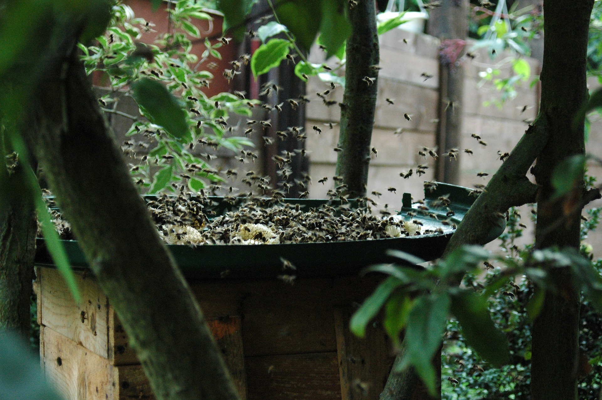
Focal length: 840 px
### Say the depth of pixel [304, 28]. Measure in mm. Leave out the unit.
878

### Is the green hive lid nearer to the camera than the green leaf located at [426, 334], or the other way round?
green leaf

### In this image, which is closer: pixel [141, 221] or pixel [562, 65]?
pixel [141, 221]

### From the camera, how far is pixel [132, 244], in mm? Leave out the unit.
872

